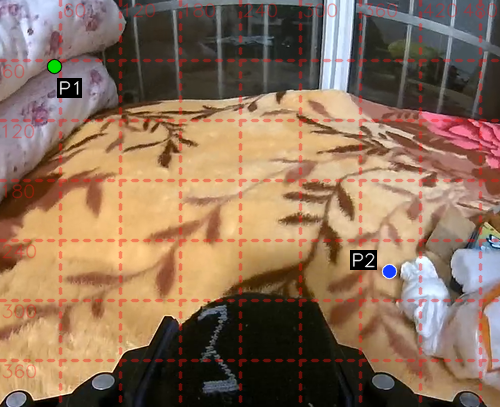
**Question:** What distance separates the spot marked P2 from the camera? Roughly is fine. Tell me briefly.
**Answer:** 24 centimeters, roughly.

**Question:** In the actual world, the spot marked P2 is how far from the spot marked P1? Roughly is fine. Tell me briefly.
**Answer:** About 54 centimeters.

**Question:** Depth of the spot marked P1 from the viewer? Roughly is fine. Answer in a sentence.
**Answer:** It's about 40 centimeters away.

